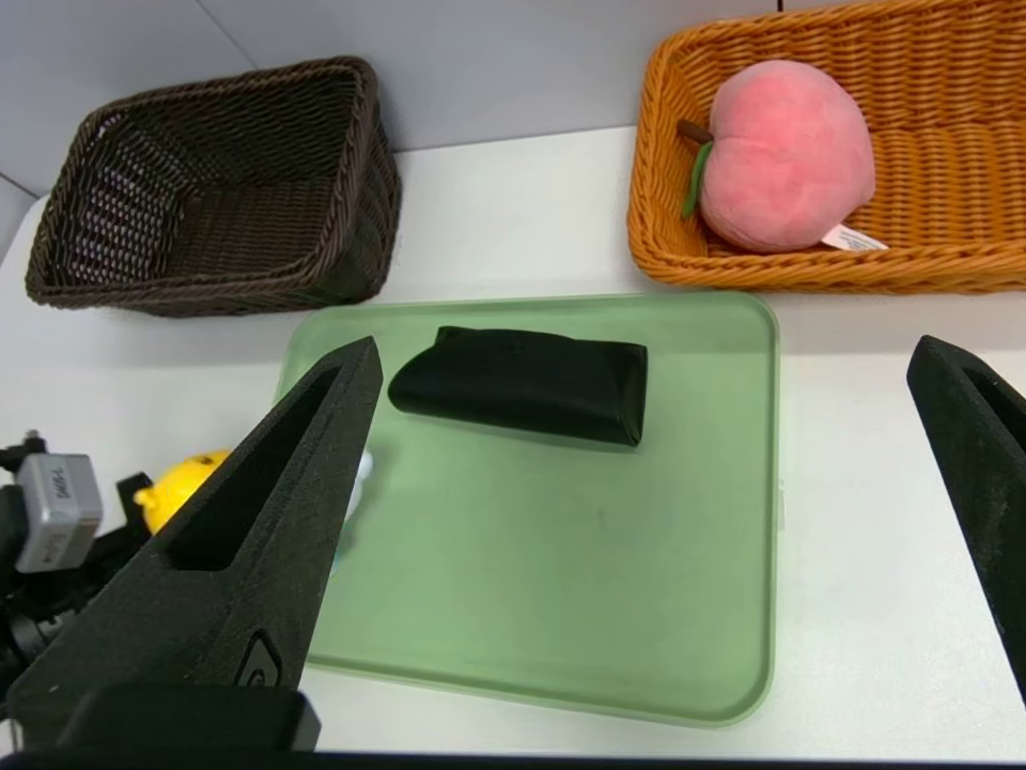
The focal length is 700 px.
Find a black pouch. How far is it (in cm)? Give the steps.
Location: (531, 381)
Edges: (408, 361), (645, 396)
Span in pixels = √((645 - 408)² + (396 - 361)²) = 240 px
Real span ≈ 16.7 cm
Distance from the camera = focal length × real span / span in pixels = 700 × 16.7 / 240 = 48.7 cm
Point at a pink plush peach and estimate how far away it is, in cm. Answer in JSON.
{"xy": [788, 180], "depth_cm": 40.2}
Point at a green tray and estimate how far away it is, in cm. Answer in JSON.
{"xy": [550, 579], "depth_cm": 43.8}
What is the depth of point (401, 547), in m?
0.476
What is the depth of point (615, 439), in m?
0.443
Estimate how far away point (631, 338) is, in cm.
48.8
